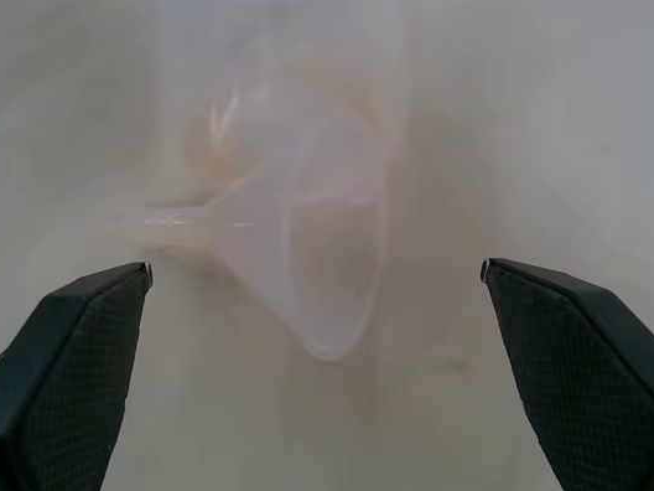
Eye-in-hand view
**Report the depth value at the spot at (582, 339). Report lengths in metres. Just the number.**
0.072

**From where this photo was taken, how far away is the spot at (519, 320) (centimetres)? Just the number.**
9.1

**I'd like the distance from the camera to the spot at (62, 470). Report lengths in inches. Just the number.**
2.4

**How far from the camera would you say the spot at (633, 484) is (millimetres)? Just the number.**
64

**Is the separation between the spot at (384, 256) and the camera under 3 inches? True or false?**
false

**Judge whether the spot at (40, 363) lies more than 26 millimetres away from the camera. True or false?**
true

